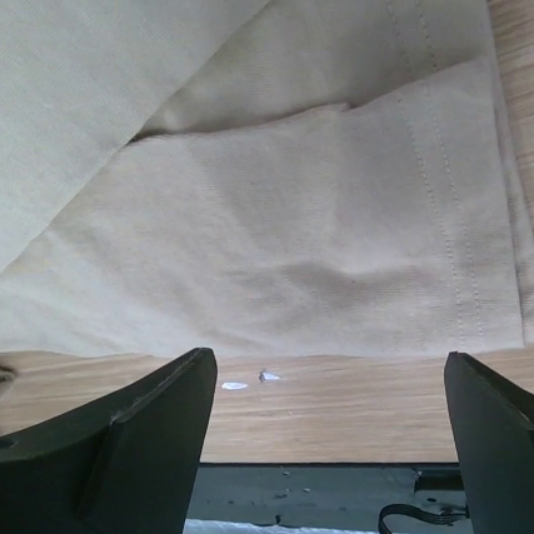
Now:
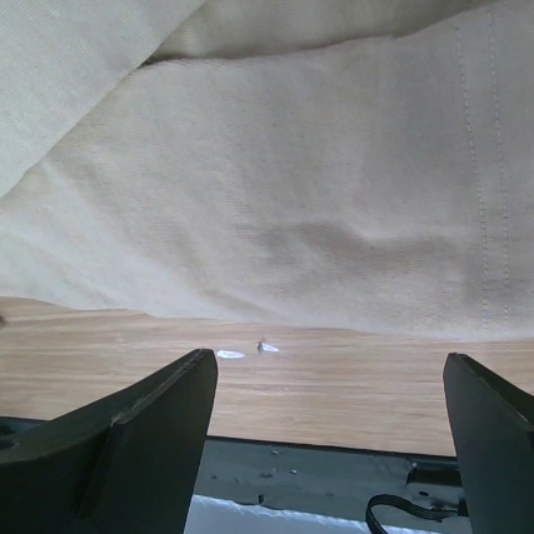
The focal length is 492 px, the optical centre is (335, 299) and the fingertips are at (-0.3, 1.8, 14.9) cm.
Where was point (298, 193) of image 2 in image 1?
[280, 239]
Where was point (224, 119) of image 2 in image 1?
[206, 182]
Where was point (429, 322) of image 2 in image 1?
[413, 343]
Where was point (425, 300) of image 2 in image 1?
[407, 325]
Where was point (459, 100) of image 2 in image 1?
[412, 154]
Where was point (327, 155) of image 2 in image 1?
[302, 205]
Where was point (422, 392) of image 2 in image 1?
[417, 404]
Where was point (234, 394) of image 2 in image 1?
[242, 422]
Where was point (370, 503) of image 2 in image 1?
[382, 513]
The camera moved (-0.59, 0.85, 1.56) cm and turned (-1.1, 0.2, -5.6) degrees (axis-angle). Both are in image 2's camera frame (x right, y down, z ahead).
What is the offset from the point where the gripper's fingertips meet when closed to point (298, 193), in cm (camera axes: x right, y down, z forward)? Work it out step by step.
In image 1: (280, 239)
Lens distortion: small
Corrected for the turn = (280, 239) rotated by (1.1, -0.2, 5.6) degrees = (285, 224)
Disparity in y = 224 - 193 = 31 px
Pixels from centre = 224 - 299 = -75 px
Depth = (focal length · move down - pixels from centre · move ahead) / disparity = (492 · 0.85 - (-75) · 1.56) / 31 = (418.2 - (-117)) / 31 = 535.2 / 31 = 17.3 cm
Right of the camera = (x - centre x) · depth / focal length = (298 - 335) · 17.3 / 492 = -1.3 cm
Down from the camera = (y - centre y) · depth / focal length = (193 - 299) · 17.3 / 492 = -3.7 cm
Offset = (right, down, depth) - fingertips = (-1.3, -3.7, 17.3) - (-0.3, 1.8, 14.9) = (-1.0, -5.5, 2.4) cm
Would closing now pinch that exact spot? no
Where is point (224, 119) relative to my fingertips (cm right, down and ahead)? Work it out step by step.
In image 1: (206, 182)
Lens distortion: small
Corrected for the turn = (206, 182) rotated by (1.1, -0.2, 5.6) degrees = (216, 160)
Disparity in y = 160 - 119 = 41 px
Pixels from centre = 160 - 299 = -139 px
Depth = (focal length · move down - pixels from centre · move ahead) / disparity = (492 · 0.85 - (-139) · 1.56) / 41 = (418.2 - (-216.84)) / 41 = 635.04 / 41 = 15.5 cm
Right of the camera = (x - centre x) · depth / focal length = (224 - 335) · 15.5 / 492 = -3.5 cm
Down from the camera = (y - centre y) · depth / focal length = (119 - 299) · 15.5 / 492 = -5.7 cm
Offset = (right, down, depth) - fingertips = (-3.5, -5.7, 15.5) - (-0.3, 1.8, 14.9) = (-3.2, -7.5, 0.6) cm
Would closing now pinch that exact spot? no
